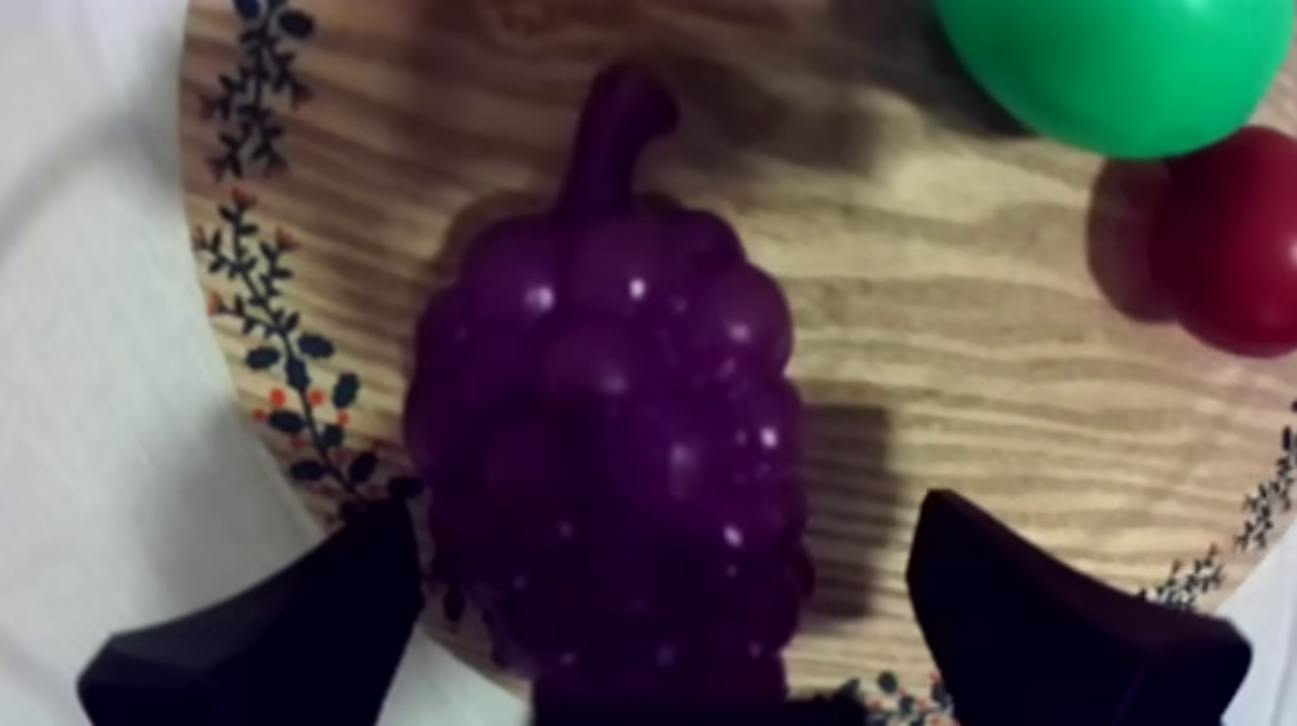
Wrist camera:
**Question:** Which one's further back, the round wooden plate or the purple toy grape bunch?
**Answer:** The round wooden plate

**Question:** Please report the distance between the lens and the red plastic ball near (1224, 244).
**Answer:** 11.3 centimeters

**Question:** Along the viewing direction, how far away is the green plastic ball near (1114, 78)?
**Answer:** 8.8 centimeters

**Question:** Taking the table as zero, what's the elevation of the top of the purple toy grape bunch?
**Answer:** 5.9 centimeters

